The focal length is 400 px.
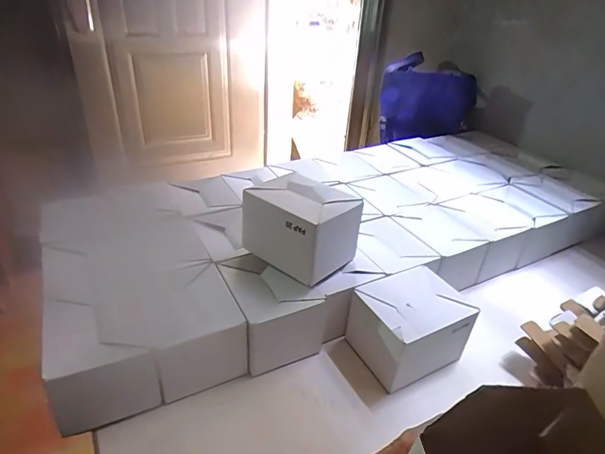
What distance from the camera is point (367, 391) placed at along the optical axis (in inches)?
18.57

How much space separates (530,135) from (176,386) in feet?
2.876

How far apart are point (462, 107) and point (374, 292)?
666 mm

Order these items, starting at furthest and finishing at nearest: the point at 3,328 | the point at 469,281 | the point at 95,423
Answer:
the point at 469,281 → the point at 95,423 → the point at 3,328

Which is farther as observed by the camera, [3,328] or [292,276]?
[292,276]

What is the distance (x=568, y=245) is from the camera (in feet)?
2.396

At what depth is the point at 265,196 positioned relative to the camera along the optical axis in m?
0.466

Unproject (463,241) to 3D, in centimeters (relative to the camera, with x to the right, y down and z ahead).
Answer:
(23.4, 2.1, 58.8)

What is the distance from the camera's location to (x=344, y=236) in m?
0.484

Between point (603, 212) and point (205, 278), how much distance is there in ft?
2.318

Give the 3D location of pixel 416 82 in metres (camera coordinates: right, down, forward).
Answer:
(0.264, -0.337, 0.940)

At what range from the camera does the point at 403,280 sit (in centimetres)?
50.0

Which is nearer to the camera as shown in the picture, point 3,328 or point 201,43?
point 3,328

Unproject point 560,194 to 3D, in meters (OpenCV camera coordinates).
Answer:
(0.467, -0.059, 0.732)

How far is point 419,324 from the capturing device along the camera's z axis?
1.424 ft

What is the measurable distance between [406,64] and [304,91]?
181.5 cm

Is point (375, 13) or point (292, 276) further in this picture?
point (375, 13)

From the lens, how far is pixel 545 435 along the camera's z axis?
0.258 metres

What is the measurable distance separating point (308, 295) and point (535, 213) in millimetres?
458

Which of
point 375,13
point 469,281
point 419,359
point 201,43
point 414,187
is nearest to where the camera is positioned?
point 419,359

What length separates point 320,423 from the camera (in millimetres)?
433

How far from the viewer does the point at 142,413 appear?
0.413 metres

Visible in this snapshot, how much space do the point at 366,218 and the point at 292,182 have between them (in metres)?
0.154
